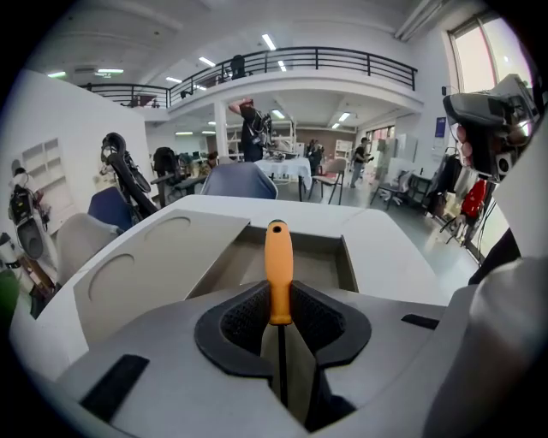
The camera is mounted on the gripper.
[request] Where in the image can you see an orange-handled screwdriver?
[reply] (278, 269)
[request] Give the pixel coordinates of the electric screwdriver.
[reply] Not in view
